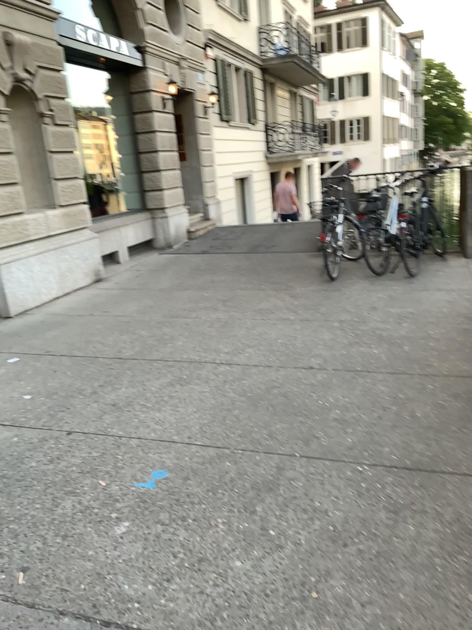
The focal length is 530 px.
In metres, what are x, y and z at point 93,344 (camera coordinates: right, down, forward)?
(-1.24, 0.27, 4.53)

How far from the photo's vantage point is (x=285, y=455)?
265cm

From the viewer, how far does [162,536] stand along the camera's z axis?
84.1 inches

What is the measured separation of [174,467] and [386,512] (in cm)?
102

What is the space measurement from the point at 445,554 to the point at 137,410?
6.28 feet

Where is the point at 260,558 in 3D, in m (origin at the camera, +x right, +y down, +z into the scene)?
(0.09, 0.93, 1.98)

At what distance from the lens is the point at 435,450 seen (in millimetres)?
2613

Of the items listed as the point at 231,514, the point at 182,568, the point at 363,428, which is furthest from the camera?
the point at 363,428

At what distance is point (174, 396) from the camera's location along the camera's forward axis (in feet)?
11.2

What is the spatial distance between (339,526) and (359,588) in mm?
318

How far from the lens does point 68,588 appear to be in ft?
6.23

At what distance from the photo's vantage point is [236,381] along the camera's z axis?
3586 millimetres

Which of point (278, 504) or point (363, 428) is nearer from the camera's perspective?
point (278, 504)

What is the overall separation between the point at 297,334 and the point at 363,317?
71cm

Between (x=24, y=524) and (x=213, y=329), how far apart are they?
263 centimetres

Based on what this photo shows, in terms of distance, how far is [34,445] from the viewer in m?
2.90

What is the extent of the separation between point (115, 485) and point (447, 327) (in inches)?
119

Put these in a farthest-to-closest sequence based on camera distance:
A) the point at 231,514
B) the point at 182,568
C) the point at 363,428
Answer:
the point at 363,428
the point at 231,514
the point at 182,568

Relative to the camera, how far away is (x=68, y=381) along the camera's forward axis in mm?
3770

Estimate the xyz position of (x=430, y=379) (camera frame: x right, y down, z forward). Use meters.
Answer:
(1.25, 0.43, 3.40)

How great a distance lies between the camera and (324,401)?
10.5ft

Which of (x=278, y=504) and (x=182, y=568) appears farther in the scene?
(x=278, y=504)
